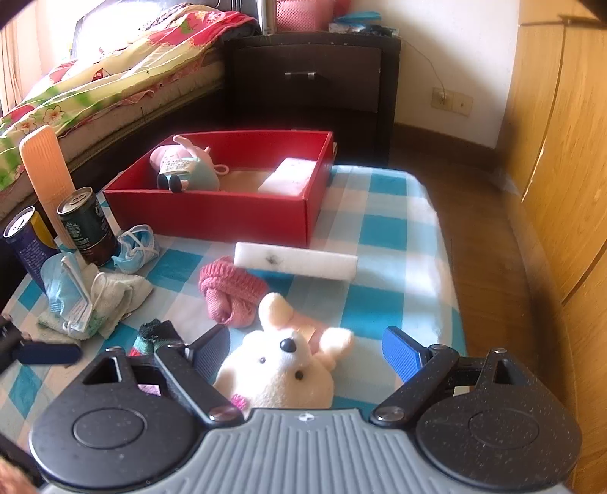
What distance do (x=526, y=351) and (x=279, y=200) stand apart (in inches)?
23.78

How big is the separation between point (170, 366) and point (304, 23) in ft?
3.38

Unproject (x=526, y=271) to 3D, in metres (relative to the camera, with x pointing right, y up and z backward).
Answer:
(0.610, -0.017, -0.608)

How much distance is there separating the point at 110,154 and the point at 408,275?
24.53 inches

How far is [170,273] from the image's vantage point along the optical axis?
0.29 meters

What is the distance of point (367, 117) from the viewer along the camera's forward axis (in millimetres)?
713

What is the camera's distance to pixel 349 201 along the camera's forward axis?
36.4 centimetres

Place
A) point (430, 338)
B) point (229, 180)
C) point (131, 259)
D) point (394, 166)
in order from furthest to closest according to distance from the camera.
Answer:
point (394, 166) → point (229, 180) → point (131, 259) → point (430, 338)

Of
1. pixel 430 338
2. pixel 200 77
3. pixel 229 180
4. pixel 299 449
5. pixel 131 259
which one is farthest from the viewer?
pixel 200 77

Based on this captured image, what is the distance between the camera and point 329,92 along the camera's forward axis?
69.0 cm

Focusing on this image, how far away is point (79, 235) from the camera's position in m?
0.25

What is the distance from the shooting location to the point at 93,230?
26.5cm

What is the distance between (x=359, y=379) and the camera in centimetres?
20.8

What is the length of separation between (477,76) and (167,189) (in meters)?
1.14

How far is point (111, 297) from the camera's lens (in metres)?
0.23

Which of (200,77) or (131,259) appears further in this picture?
(200,77)

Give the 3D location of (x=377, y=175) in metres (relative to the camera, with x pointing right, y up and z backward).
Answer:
(0.110, 0.137, -0.410)

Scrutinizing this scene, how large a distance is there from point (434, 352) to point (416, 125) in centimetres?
118.0

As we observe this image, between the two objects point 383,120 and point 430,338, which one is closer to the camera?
point 430,338

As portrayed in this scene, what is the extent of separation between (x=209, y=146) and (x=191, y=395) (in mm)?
442

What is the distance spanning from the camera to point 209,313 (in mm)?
222

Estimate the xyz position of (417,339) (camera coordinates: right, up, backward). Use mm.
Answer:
(98, -65, -228)

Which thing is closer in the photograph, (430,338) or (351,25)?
(430,338)
